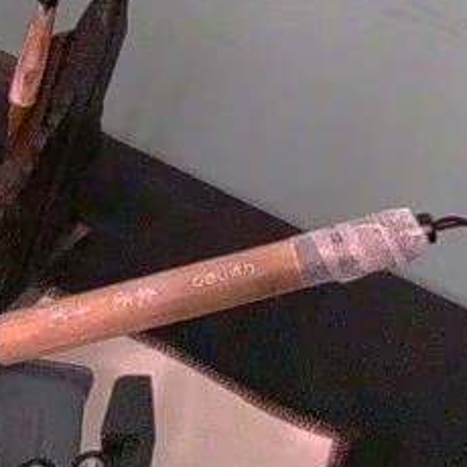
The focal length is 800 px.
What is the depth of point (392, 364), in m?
0.40
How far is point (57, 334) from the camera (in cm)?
21.0
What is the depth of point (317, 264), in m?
0.20
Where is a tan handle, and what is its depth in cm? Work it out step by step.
Pixel: (370, 244)
Opposite edges: (201, 262), (215, 311)
Size in the image = √((215 - 201)² + (311 - 262)²) = 51 px
Real size ≈ 1.3 cm
Depth = focal length · real size / size in the image = 800 · 1.3 / 51 = 20.4 cm
